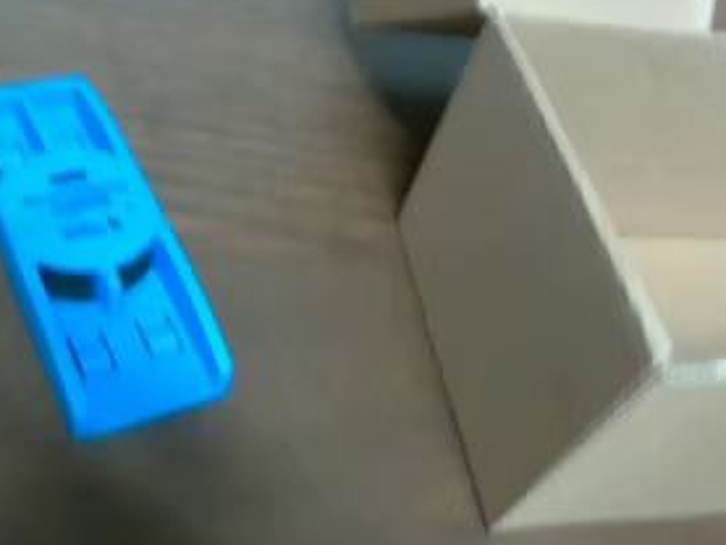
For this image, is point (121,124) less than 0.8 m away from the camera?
Yes.
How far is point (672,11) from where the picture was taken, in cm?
45 cm.
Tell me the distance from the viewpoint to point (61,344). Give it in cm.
25 cm.
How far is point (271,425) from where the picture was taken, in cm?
28 cm.
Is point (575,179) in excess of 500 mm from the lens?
No.
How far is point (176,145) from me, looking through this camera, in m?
0.35 m.
